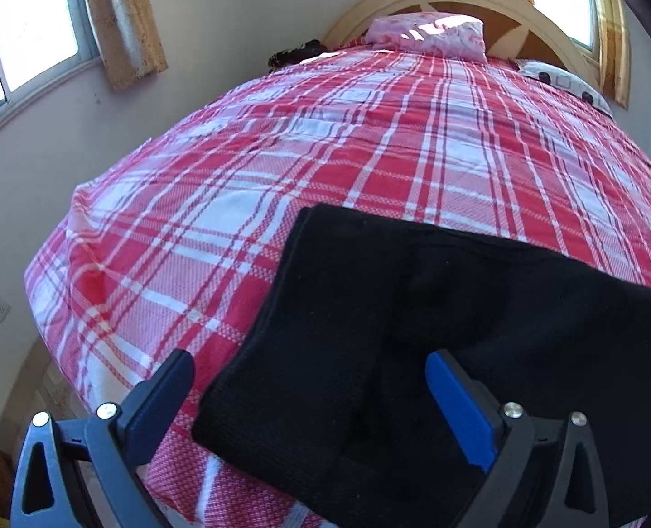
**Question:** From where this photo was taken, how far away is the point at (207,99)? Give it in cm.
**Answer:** Roughly 125.9 cm from the viewpoint.

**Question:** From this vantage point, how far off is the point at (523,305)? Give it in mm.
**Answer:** It's about 105 mm away.

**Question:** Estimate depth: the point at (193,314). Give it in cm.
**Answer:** Approximately 14.1 cm.

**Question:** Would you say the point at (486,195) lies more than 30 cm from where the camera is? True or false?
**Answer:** False.

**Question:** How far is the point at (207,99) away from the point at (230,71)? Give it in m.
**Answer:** Around 0.272 m.

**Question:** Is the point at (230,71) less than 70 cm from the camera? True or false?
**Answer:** False.

